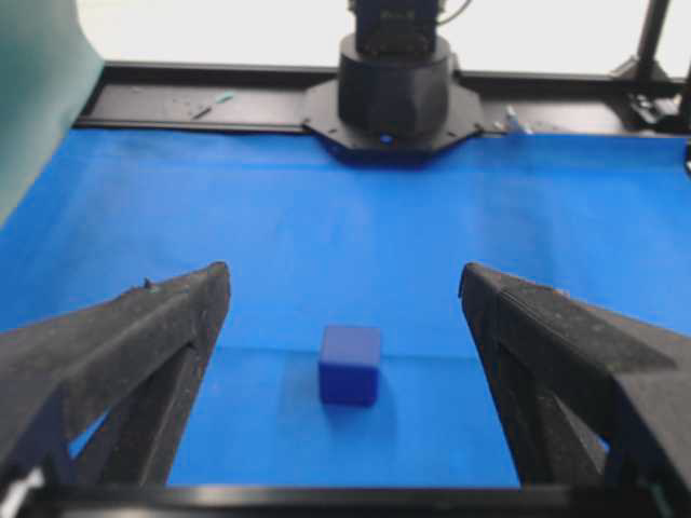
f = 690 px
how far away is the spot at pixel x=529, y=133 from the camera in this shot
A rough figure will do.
71 centimetres
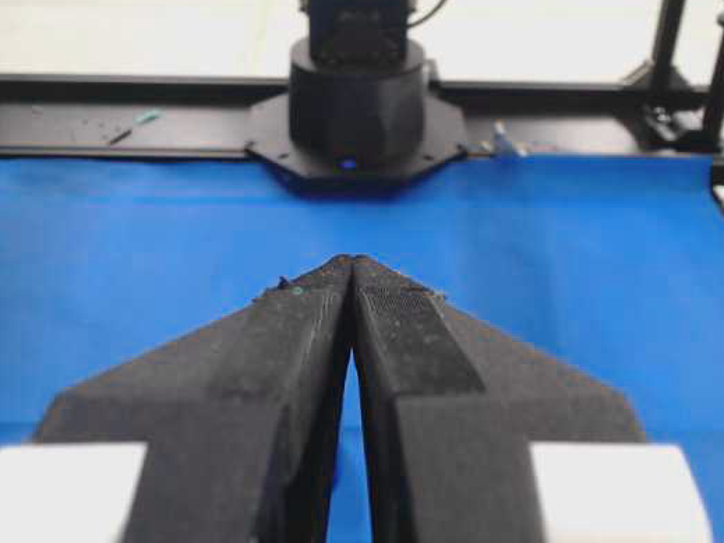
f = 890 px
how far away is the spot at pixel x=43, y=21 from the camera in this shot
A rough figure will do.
274 centimetres
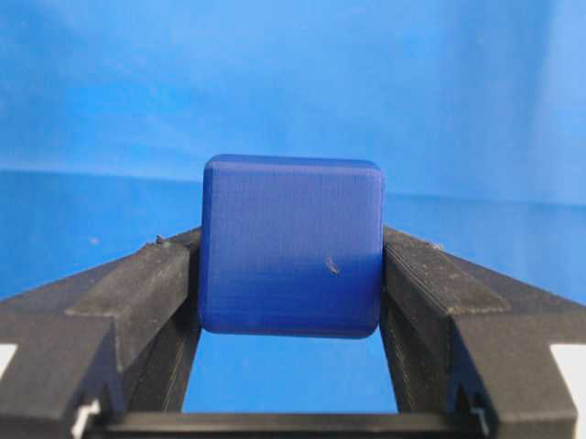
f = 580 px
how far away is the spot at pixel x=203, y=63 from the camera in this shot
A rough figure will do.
35 centimetres
